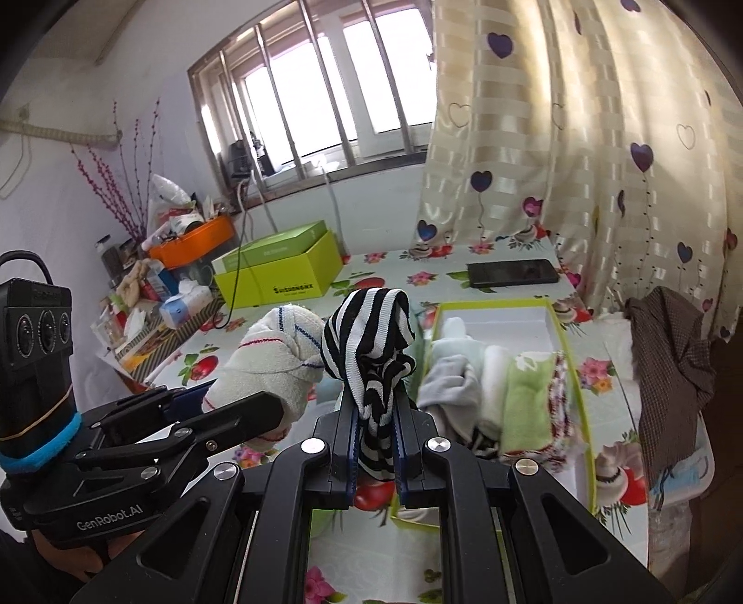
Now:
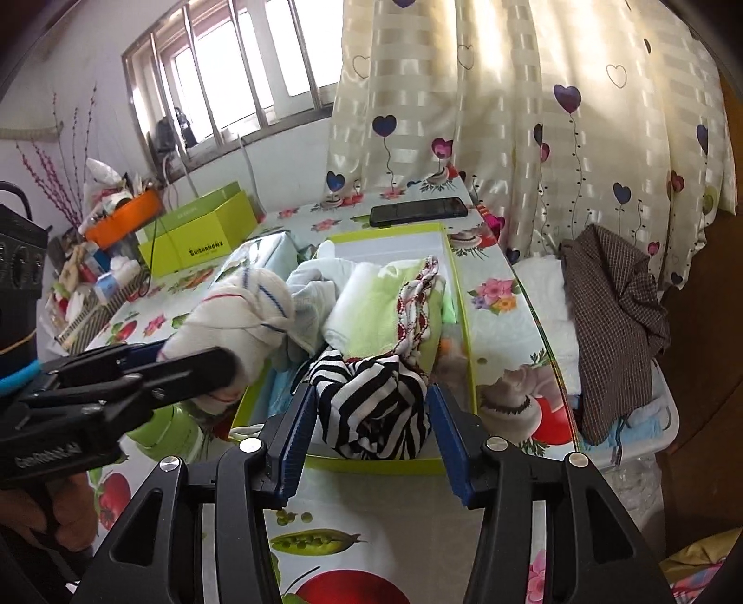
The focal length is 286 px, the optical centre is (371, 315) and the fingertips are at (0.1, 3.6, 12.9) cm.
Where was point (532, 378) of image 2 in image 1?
[623, 453]
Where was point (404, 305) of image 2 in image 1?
[555, 406]
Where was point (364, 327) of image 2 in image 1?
[521, 422]
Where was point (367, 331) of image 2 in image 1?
[524, 426]
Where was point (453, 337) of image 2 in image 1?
[576, 425]
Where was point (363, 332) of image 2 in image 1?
[521, 427]
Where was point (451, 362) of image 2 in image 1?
[577, 447]
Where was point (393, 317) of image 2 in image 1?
[544, 414]
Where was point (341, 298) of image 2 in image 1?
[486, 386]
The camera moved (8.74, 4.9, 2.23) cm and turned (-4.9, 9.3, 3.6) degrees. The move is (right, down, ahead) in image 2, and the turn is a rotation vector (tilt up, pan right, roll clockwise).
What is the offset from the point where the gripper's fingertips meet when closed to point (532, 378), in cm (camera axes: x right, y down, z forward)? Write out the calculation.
Same point in image 1: (623, 453)
Lens distortion: too large to triangulate
Depth by eye: about 17.9 cm
Right of the camera: about 11.7 cm
Down from the camera: about 4.5 cm
Offset = (right, down, depth) - fingertips = (11.7, 4.5, 17.9) - (0.1, 3.6, 12.9) = (11.6, 0.9, 5.0) cm
Between the fingers? no
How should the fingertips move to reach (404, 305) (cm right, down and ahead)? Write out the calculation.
Same point in image 1: (555, 406)
Lens distortion: too large to triangulate
Depth by eye: about 17.0 cm
Right of the camera = (x - centre x) * depth / focal length = (404 - 371) * 17.0 / 286 = 2.0 cm
Down from the camera = (y - centre y) * depth / focal length = (305 - 315) * 17.0 / 286 = -0.6 cm
Offset = (right, down, depth) - fingertips = (2.0, -0.6, 17.0) - (0.1, 3.6, 12.9) = (1.9, -4.2, 4.1) cm
Between the fingers? no
